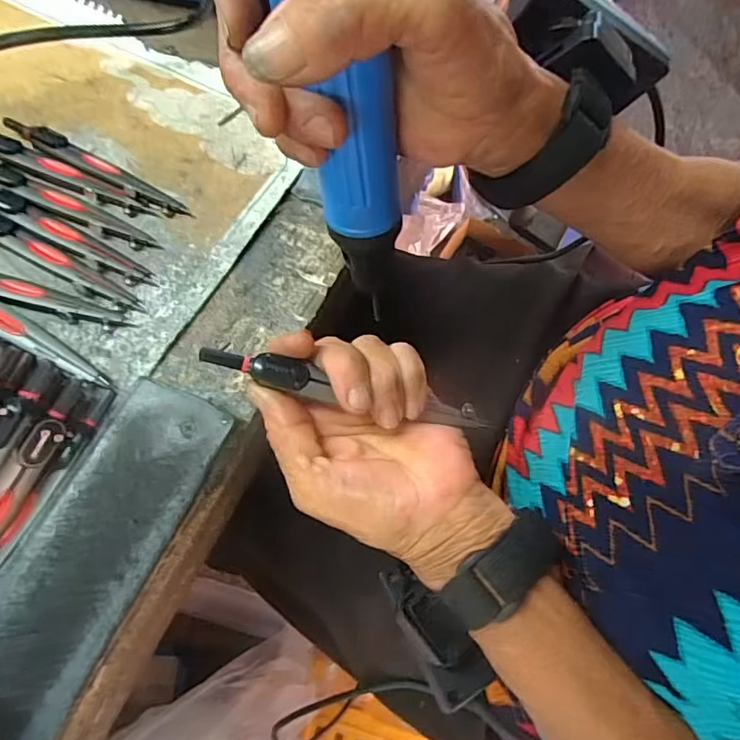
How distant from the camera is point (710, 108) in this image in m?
1.228

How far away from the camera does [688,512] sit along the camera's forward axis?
0.191m

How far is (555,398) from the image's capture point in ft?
0.965

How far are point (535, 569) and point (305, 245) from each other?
0.737ft

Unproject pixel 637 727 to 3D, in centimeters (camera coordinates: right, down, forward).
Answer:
(10.4, 13.9, 18.8)

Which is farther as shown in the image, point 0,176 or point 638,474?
point 0,176

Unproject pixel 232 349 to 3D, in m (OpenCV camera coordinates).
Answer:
(-0.073, -0.011, 0.301)

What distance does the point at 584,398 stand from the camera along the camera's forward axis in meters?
0.256

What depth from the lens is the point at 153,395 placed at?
0.920 ft

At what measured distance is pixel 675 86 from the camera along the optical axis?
48.94 inches

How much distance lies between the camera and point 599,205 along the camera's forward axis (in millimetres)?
244

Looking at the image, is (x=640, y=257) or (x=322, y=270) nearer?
(x=640, y=257)

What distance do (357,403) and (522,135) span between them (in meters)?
0.124

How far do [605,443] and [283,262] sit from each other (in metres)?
0.208

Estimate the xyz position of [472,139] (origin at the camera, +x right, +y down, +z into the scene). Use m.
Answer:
(0.040, -0.087, 0.199)

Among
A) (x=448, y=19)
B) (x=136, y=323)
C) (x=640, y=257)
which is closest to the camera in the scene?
(x=448, y=19)

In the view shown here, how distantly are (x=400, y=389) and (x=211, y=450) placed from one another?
104mm

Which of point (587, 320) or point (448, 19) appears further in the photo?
point (587, 320)

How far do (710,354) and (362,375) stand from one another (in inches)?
5.63

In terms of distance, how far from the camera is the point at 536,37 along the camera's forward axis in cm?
21.2

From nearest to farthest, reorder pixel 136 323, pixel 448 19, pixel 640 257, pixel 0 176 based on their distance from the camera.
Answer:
1. pixel 448 19
2. pixel 640 257
3. pixel 136 323
4. pixel 0 176

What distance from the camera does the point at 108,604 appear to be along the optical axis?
0.790ft

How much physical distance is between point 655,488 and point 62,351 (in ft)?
0.964
